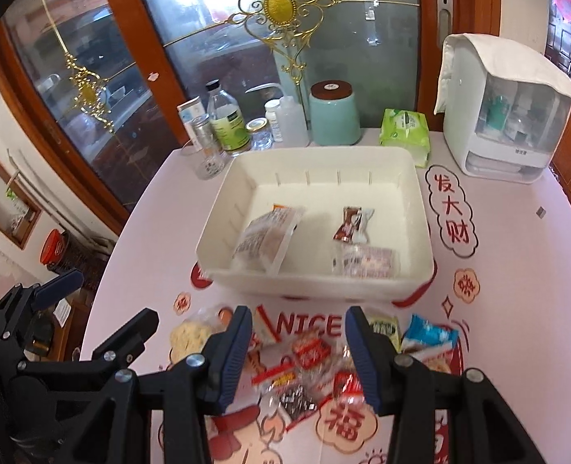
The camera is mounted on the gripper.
Range to point 329,428? Report lengths in cm. No need to be exact. Tell me briefly.
=> About 24 centimeters from the camera.
Need depth of point 416,183 from the camera. Report lengths in cm. No need to be exact. Answer in a sentence.
=> The depth is 33 centimeters.
Which one is closer to the lens, point 477,173 or point 441,117, in this image? Answer in a sentence.
=> Point 477,173 is in front.
Between point 399,226 and point 417,107, what's closest to the camera? Tell me briefly.
=> Closer: point 399,226
